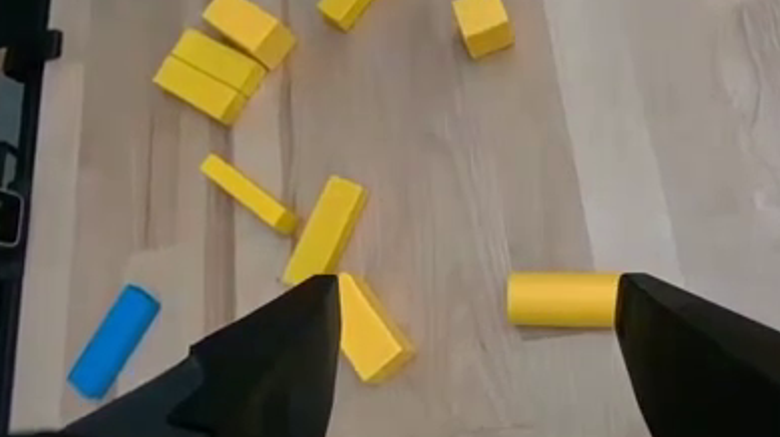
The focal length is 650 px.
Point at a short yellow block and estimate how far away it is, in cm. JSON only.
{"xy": [243, 23], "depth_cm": 46.5}
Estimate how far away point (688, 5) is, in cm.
40.5
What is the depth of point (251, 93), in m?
0.475
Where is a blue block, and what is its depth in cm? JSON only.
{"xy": [113, 343], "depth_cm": 43.7}
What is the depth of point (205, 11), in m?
0.476
